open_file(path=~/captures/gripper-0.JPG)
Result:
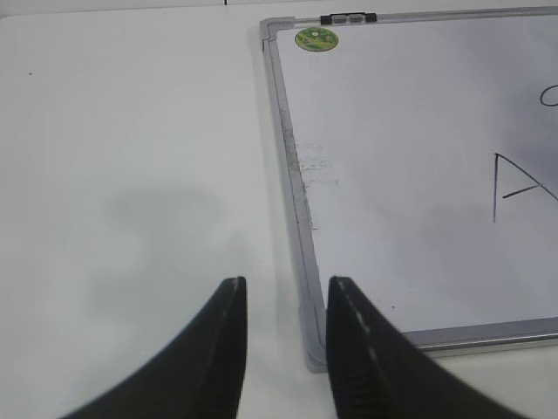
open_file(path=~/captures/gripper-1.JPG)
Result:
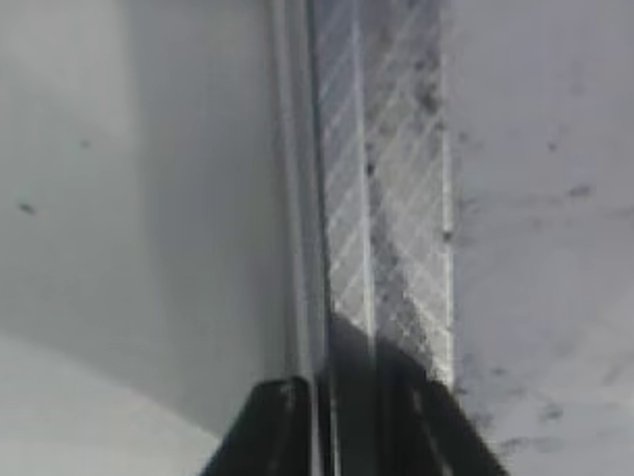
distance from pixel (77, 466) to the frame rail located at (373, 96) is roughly 2.2 in
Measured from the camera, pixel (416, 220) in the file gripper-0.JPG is 14.6 in away.
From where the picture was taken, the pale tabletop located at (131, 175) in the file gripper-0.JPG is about 16.3 in away.
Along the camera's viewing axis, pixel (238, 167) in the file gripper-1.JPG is 4.5 in out.
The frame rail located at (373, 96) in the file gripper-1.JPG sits 4.2 in from the camera.
